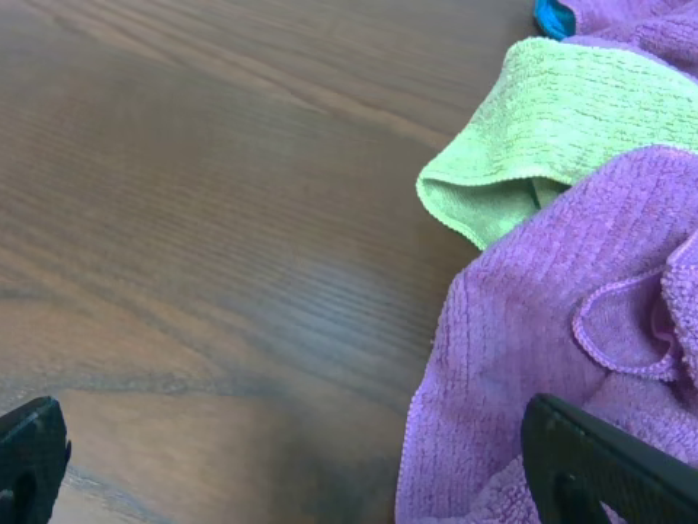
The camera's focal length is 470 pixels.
Fingertips to the green cloth at (575, 124): how far? 21.5 cm
